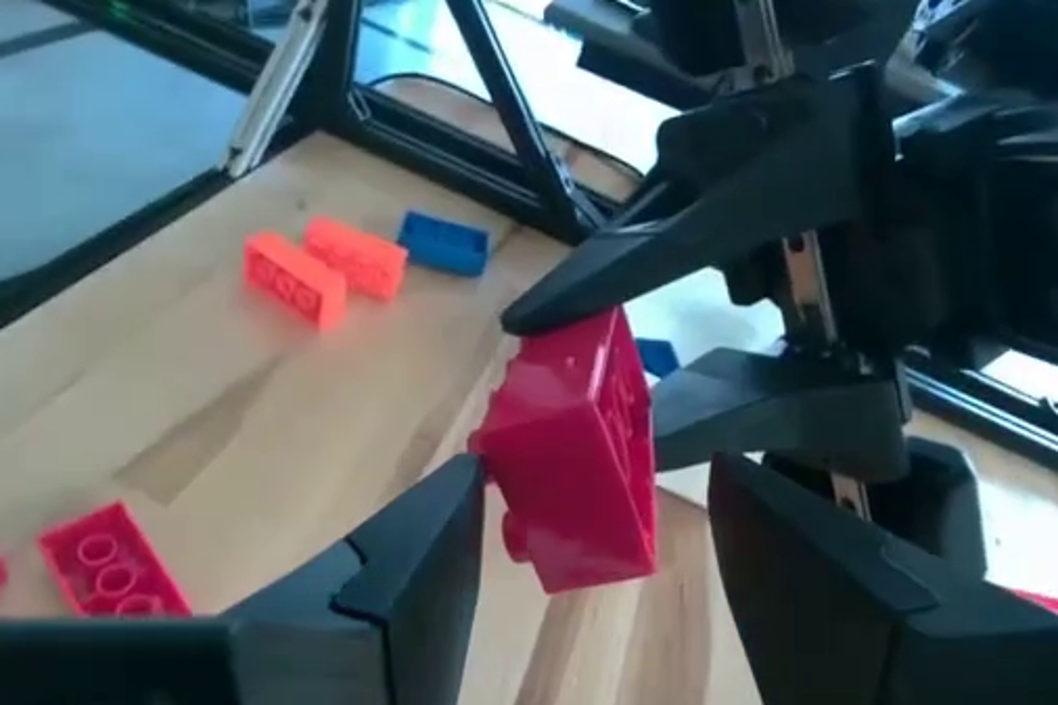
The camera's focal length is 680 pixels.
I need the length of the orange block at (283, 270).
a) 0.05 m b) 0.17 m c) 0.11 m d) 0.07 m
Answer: d)
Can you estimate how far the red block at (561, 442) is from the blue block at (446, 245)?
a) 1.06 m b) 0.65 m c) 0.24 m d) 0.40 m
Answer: d)
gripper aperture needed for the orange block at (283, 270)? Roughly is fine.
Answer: 0.03 m
